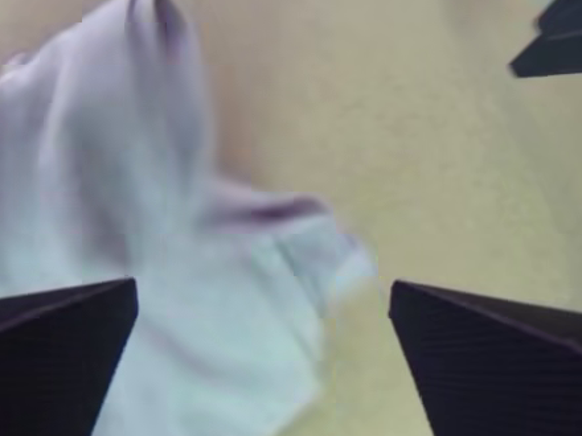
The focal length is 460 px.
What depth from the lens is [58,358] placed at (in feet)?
0.233

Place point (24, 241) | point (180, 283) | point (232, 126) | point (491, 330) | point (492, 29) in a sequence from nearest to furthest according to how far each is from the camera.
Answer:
point (491, 330)
point (24, 241)
point (180, 283)
point (232, 126)
point (492, 29)

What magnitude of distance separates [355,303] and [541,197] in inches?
8.56

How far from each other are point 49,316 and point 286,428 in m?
0.175

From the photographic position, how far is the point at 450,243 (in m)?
0.286

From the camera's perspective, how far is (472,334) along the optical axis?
77 millimetres

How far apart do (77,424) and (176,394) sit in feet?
0.378

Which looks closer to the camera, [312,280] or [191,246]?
[191,246]

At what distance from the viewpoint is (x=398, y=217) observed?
270 millimetres

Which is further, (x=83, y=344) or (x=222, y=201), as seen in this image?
(x=222, y=201)

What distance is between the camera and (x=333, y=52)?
0.273 metres

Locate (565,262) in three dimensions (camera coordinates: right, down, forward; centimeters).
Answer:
(24.3, 4.5, 35.3)

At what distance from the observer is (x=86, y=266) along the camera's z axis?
0.583 ft

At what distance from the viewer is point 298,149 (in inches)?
9.71

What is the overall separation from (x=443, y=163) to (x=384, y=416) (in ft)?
0.553

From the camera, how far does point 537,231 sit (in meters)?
0.339

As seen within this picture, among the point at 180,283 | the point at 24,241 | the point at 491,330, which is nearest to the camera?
the point at 491,330

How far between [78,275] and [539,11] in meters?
0.534

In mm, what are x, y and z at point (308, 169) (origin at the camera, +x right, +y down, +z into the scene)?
(10, -26, 247)

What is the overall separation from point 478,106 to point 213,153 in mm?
222

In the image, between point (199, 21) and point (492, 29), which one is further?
point (492, 29)

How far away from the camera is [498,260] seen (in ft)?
1.006

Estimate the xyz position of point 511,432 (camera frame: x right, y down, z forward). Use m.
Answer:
(0.037, 0.037, 0.064)
